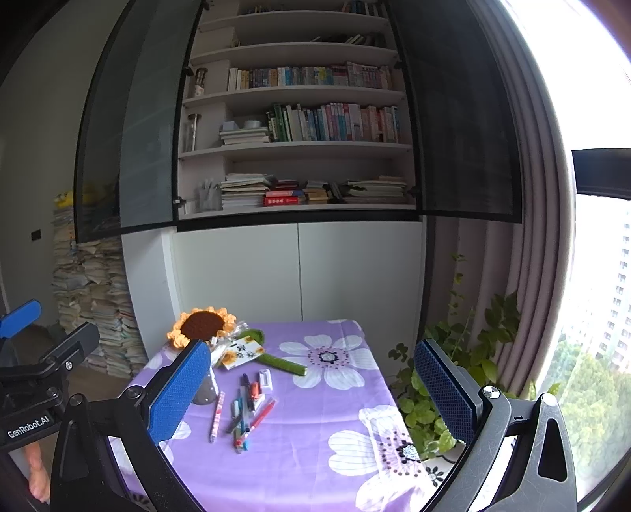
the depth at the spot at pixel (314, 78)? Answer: roughly 90.9 centimeters
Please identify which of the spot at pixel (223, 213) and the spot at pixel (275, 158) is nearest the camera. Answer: the spot at pixel (223, 213)
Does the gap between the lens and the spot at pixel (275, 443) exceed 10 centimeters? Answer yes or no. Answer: yes
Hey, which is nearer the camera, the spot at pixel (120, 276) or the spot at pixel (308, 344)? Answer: the spot at pixel (308, 344)
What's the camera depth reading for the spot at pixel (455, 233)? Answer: roughly 80.6 centimeters
